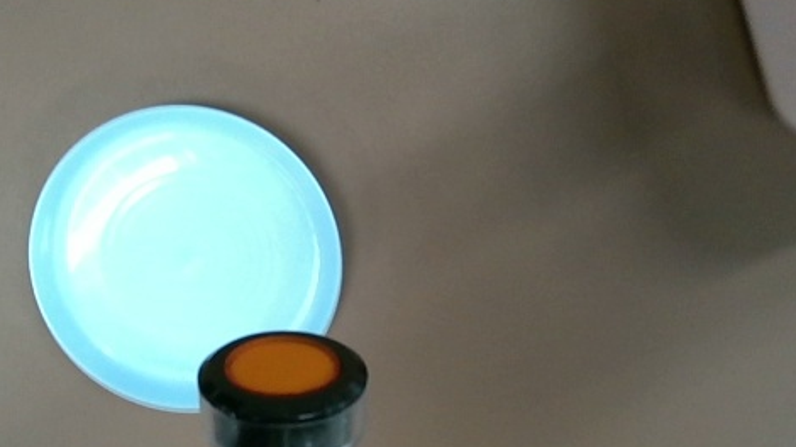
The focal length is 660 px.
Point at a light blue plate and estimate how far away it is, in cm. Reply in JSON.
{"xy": [185, 231], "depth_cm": 39.9}
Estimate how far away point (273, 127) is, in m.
0.391
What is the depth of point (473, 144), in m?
0.399
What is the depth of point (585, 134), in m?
0.400
